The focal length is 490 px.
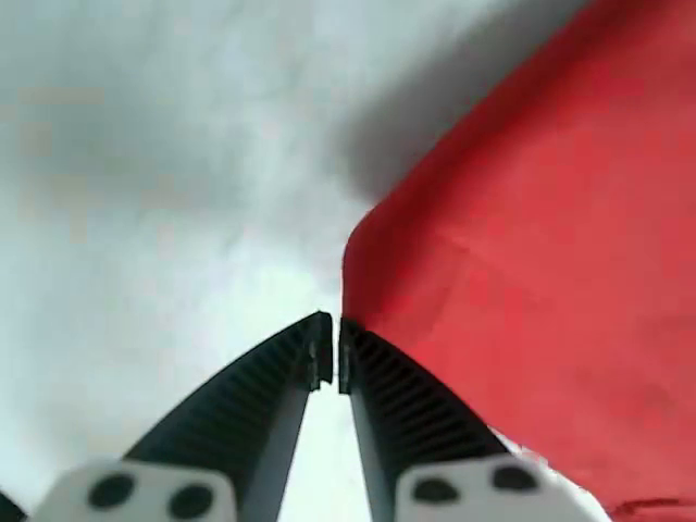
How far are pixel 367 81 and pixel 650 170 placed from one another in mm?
90

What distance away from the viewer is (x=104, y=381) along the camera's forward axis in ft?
0.656

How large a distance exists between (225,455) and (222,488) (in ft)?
0.037

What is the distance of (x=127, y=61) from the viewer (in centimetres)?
14.8

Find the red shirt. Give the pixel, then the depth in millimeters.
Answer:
(522, 273), 168 millimeters

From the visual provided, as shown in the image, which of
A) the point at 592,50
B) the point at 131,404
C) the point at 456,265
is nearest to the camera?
the point at 592,50

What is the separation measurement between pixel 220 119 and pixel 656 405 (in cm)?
19.1

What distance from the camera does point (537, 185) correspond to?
0.152 meters

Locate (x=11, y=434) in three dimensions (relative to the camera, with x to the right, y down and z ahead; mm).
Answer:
(-155, 77, 218)

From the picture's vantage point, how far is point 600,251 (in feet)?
0.534

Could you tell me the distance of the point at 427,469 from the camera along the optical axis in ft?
0.254

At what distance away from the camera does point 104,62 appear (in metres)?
0.148

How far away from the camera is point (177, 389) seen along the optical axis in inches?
7.95

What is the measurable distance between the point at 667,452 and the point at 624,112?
14.2cm

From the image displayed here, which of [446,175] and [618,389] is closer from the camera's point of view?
[446,175]

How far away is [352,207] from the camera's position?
0.167 metres

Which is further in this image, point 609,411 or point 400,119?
point 609,411

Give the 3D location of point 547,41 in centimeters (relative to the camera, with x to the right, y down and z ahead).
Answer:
(5.5, -6.4, 14.3)
